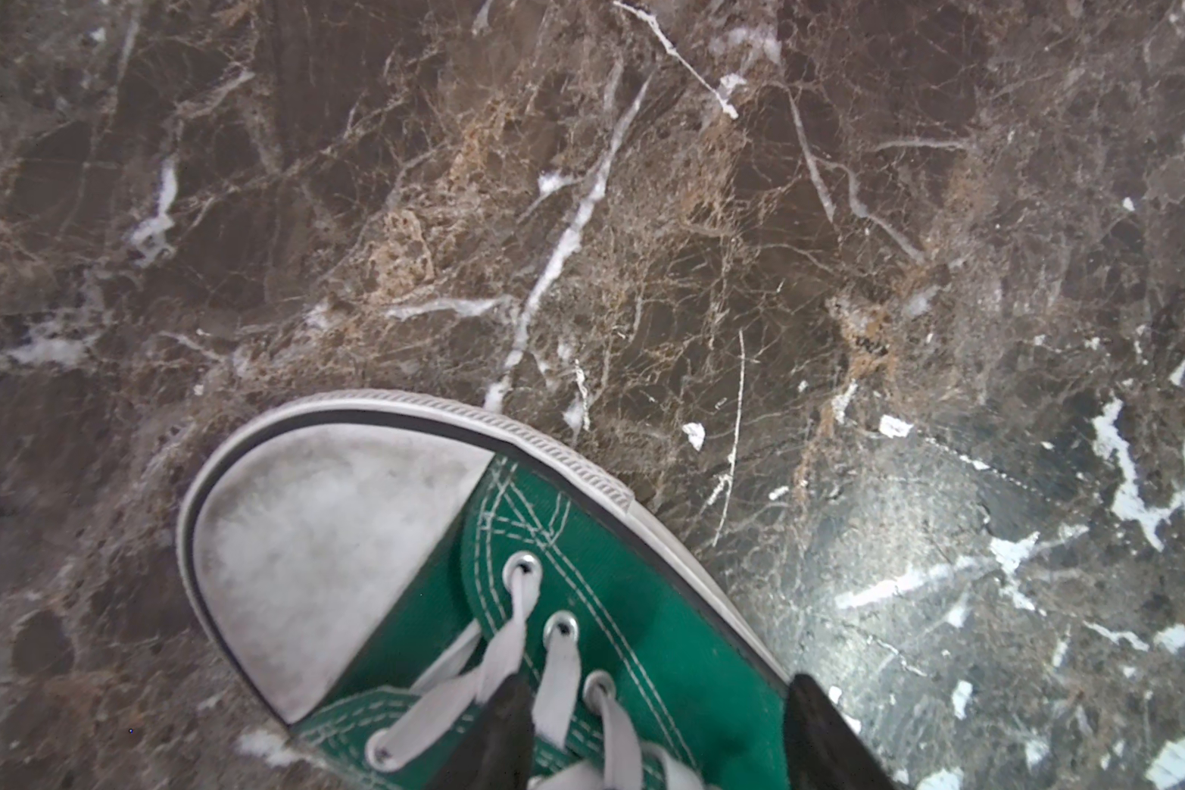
**Question:** how wide the scuffed white toe cap is? A rough figure will do.
**Answer:** 2 inches

**Question:** What is the depth value of the shoe at x=404, y=540? A rough figure will do.
**Answer:** 5 inches

